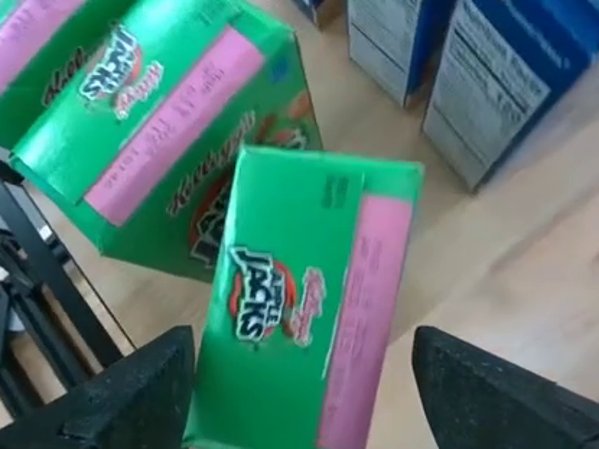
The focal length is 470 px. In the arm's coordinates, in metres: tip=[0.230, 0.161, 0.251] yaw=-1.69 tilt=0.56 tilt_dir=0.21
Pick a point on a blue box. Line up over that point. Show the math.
Blue box: at (523, 44)
Going straight down, the gripper lands at: (305, 345)
Error right in the image ≈ 0.055 m
Error up in the image ≈ 0.072 m
Image right, in the arm's axes = (cos(yaw), sin(yaw)) = (cos(-1.69), sin(-1.69)) = (-0.119, -0.993)
Image up, in the arm's axes = (-sin(yaw), cos(yaw)) = (0.993, -0.119)
Move = error right × image right + error up × image up = 0.055 × (-0.119, -0.993) + 0.072 × (0.993, -0.119) = (0.065, -0.063) m
Goal = tip + move = (0.230, 0.161) + (0.065, -0.063) = (0.295, 0.098) m
Length of the move = √(0.065² + (-0.063)²) = 0.091 m
Lined up to begin with (within 0.02 m)? 0.091 ≥ 0.02, so no
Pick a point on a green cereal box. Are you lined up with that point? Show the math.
Green cereal box: at (311, 262)
Going straight down, the gripper lands at: (305, 345)
Error right in the image ≈ 0.003 m
Error up in the image ≈ 0.017 m
Image right, in the arm's axes = (cos(yaw), sin(yaw)) = (cos(-1.69), sin(-1.69)) = (-0.119, -0.993)
Image up, in the arm's axes = (-sin(yaw), cos(yaw)) = (0.993, -0.119)
Move = error right × image right + error up × image up = 0.003 × (-0.119, -0.993) + 0.017 × (0.993, -0.119) = (0.017, -0.005) m
Goal = tip + move = (0.230, 0.161) + (0.017, -0.005) = (0.247, 0.156) m
Length of the move = √(0.017² + (-0.005)²) = 0.018 m
Lined up (within 0.02 m)? 0.018 < 0.02, so yes
